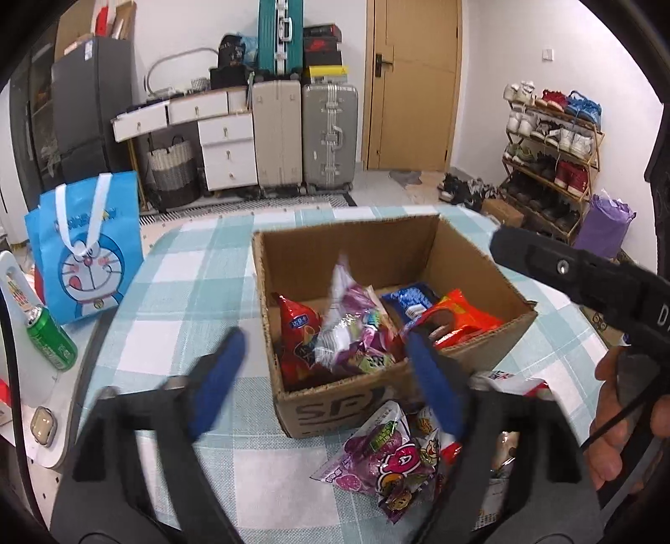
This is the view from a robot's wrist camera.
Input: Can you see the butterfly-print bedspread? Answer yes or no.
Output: no
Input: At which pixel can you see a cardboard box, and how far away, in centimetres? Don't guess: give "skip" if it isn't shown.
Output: (482, 356), 15.3 cm
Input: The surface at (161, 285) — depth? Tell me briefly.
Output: Maybe 32.6 cm.
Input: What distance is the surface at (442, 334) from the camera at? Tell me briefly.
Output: The depth is 17.3 cm.
